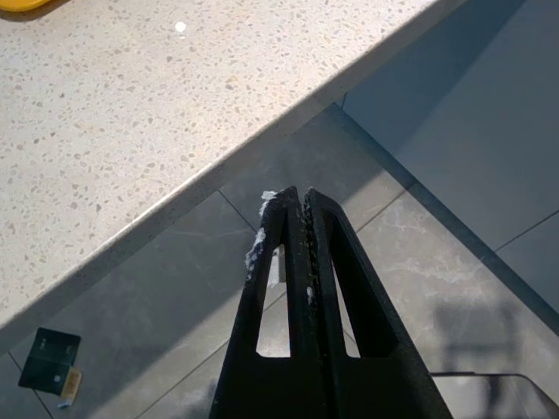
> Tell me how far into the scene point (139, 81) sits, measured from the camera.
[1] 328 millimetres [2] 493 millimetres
[1]
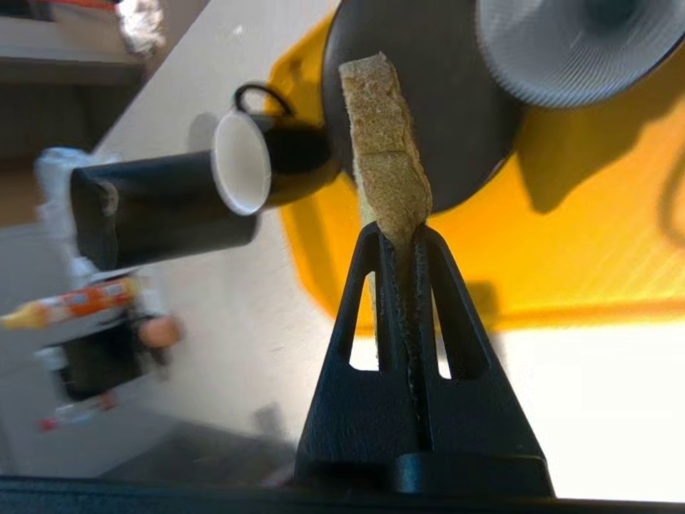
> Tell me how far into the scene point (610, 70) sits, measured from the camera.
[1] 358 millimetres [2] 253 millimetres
[2]
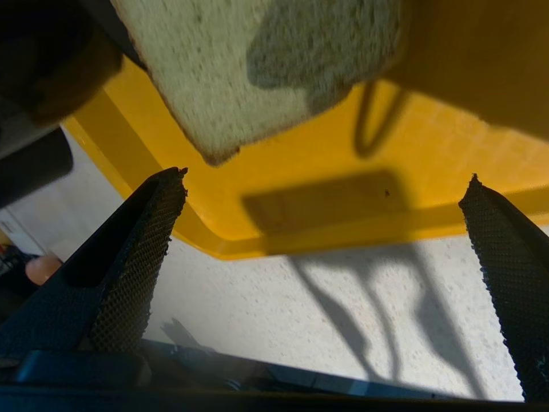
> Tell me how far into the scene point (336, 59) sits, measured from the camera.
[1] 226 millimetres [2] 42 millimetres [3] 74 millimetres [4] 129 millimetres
[4]
